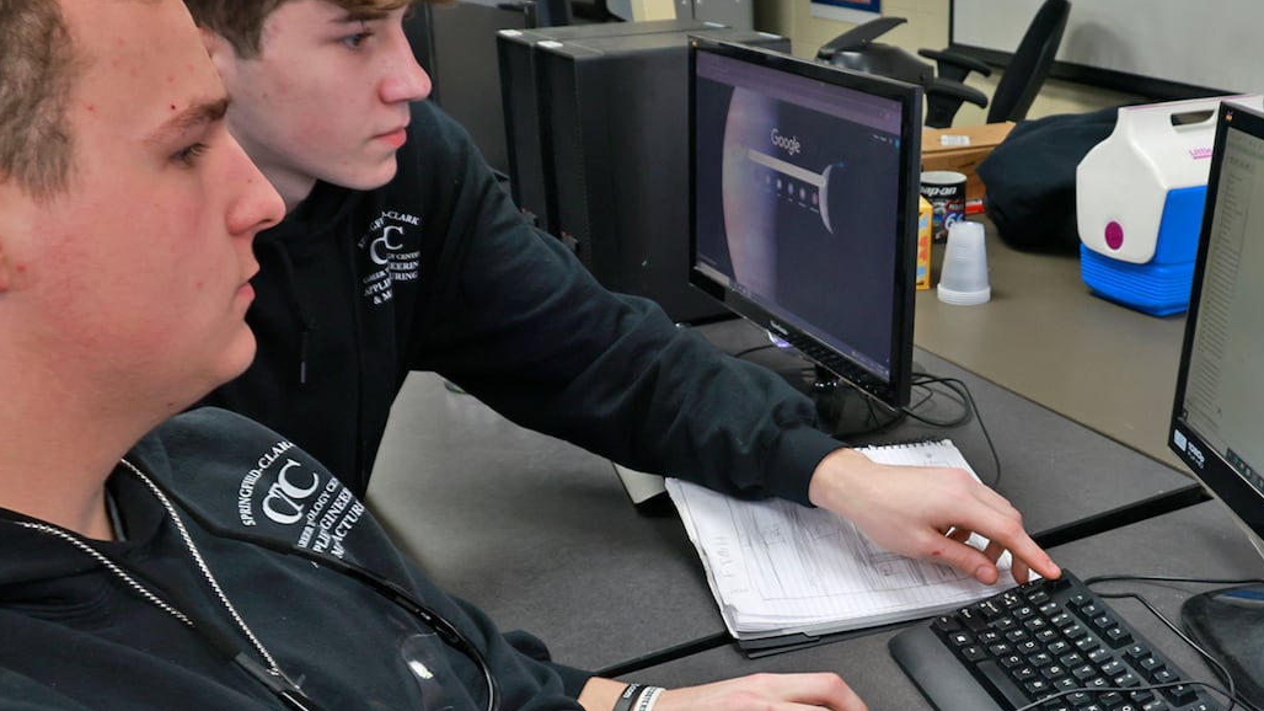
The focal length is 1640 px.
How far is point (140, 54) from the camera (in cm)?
75.7
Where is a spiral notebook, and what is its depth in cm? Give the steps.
Location: (818, 564)
Opposite edges: (700, 555), (1006, 571)
Apparent span = sqrt((1006 - 700)^2 + (571 - 555)^2) = 306 px
Actual span: about 23.6 cm
Depth = focal length * actual span / apparent span = 1640 * 23.6 / 306 = 126.5 cm
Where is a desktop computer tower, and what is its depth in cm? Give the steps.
Location: (627, 160)
Opposite edges: (615, 39), (641, 293)
Apparent span = sqrt((641 - 615)^2 + (293 - 39)^2) = 255 px
Actual span: about 27.3 cm
Depth = focal length * actual span / apparent span = 1640 * 27.3 / 255 = 175.6 cm
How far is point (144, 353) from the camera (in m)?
0.767
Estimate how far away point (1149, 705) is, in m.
1.033
